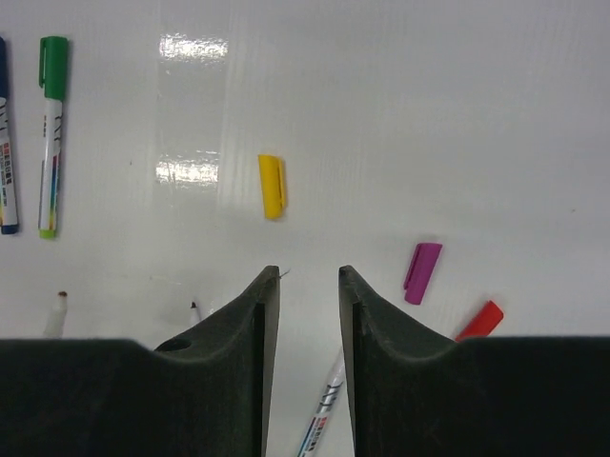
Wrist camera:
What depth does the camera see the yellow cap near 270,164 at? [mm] Its depth is about 239 mm.
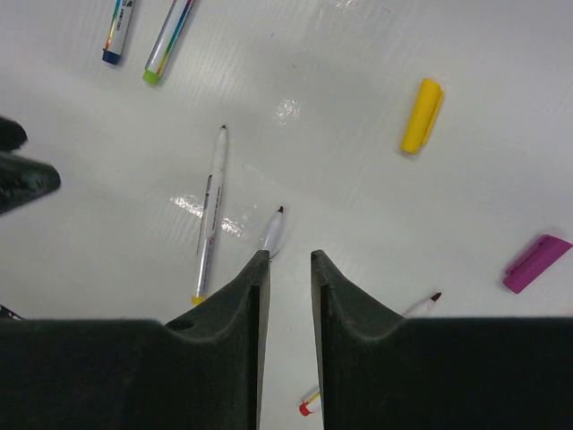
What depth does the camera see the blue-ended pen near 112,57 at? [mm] Its depth is about 236 mm.
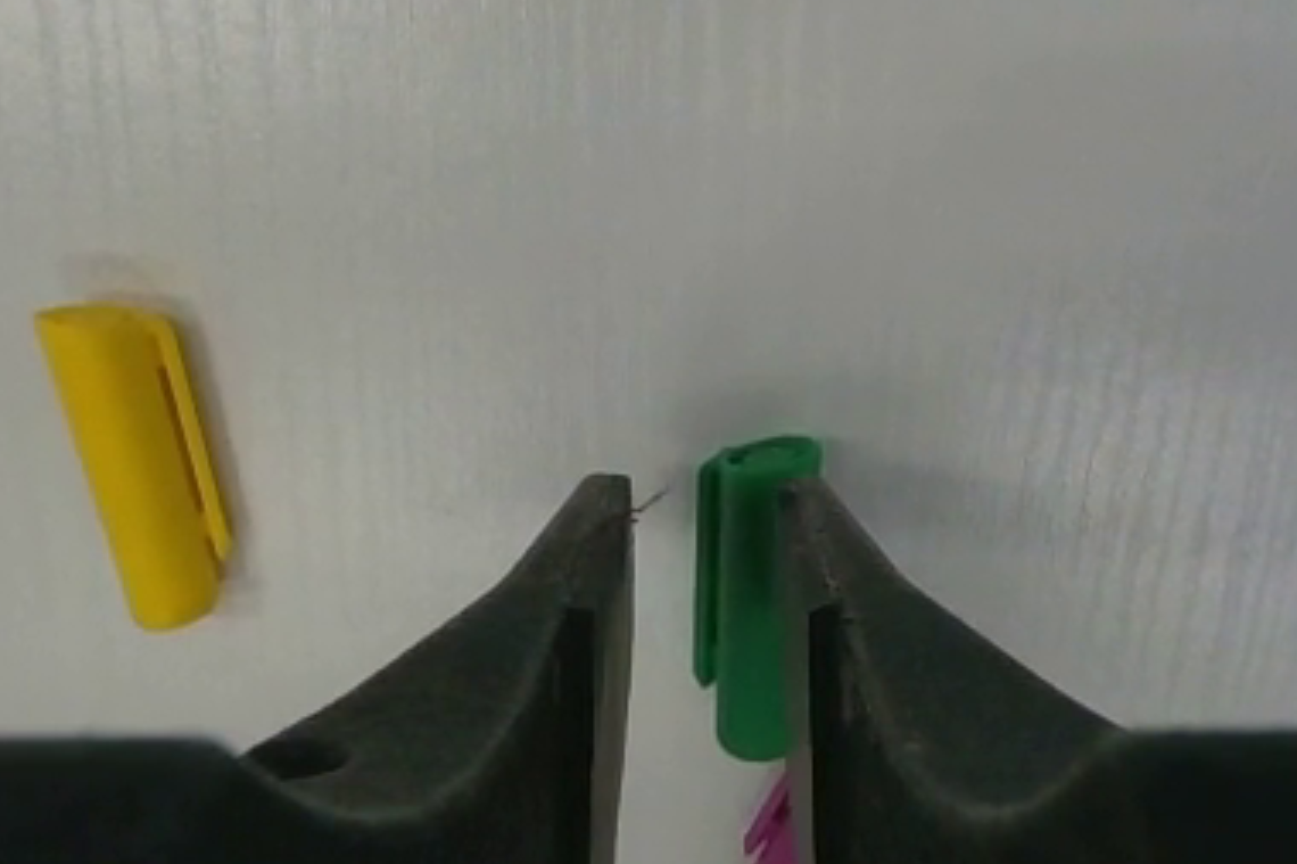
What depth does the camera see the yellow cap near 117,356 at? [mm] Its depth is about 156 mm.
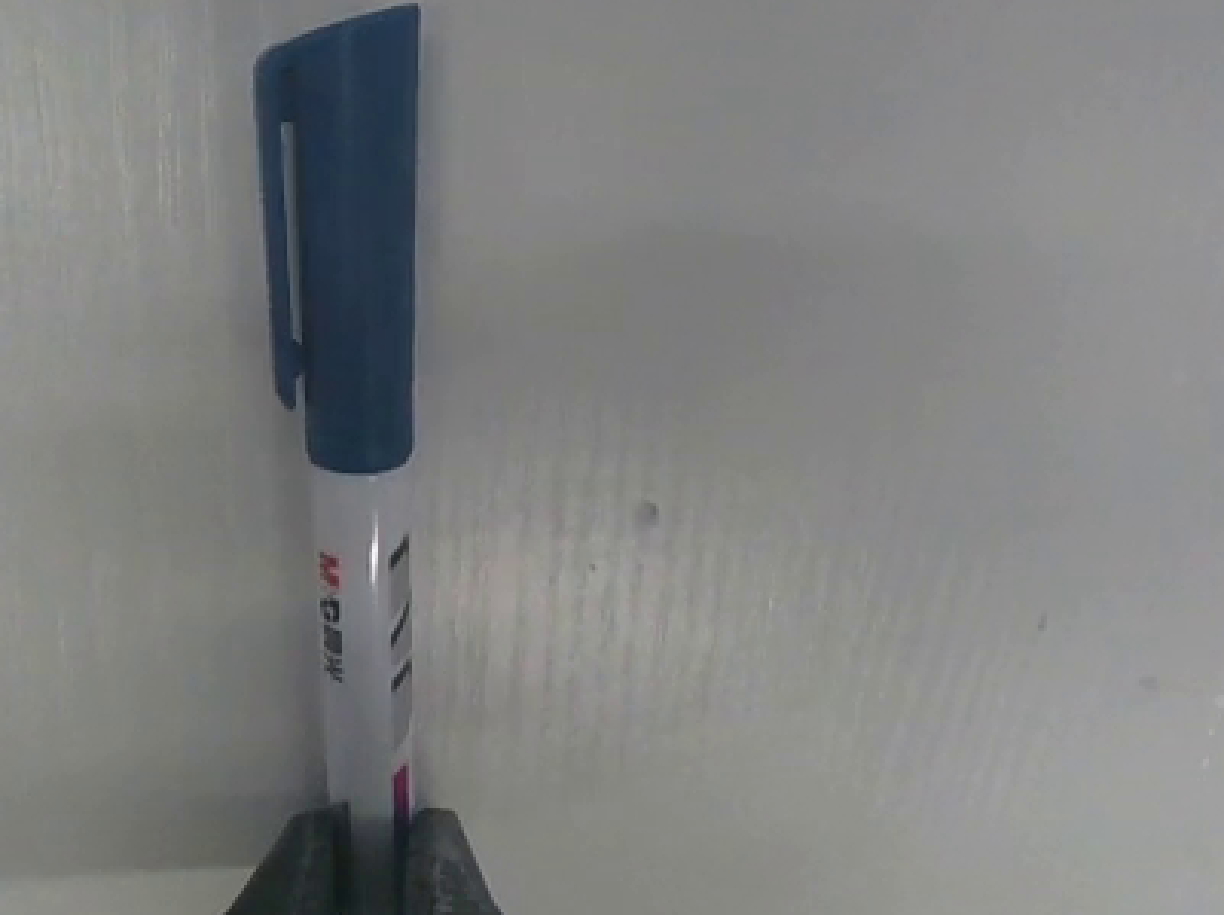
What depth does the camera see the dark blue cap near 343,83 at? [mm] Its depth is about 103 mm.
